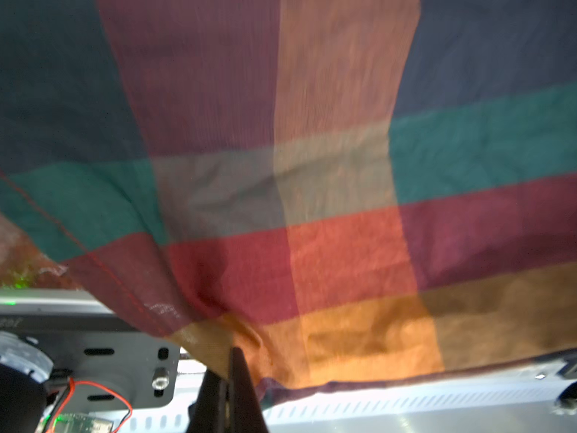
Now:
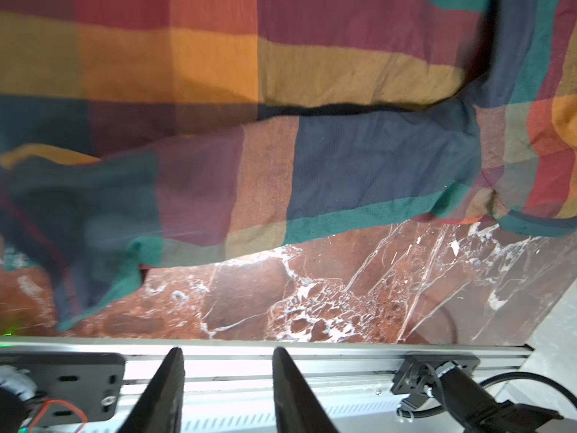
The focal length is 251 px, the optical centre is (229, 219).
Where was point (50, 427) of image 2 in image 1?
[88, 413]
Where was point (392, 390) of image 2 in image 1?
[563, 373]
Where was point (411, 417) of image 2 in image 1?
[575, 408]
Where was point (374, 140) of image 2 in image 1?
out of view
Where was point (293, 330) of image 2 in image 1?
hidden
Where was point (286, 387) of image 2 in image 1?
on the gripper
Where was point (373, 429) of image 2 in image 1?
[518, 422]
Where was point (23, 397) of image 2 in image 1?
[46, 375]
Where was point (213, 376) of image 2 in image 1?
hidden
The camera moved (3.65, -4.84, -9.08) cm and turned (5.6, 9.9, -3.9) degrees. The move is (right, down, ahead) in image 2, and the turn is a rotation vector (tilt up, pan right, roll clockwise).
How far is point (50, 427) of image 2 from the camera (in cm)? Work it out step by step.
Match in image 1: (88, 413)
Lens distortion: small, but non-square pixels can throw off triangulation
Depth by eye ≈ 22.8 cm
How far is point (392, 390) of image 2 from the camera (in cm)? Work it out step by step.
Match in image 1: (563, 373)
Lens distortion: small, but non-square pixels can throw off triangulation
Depth by eye ≈ 39.9 cm
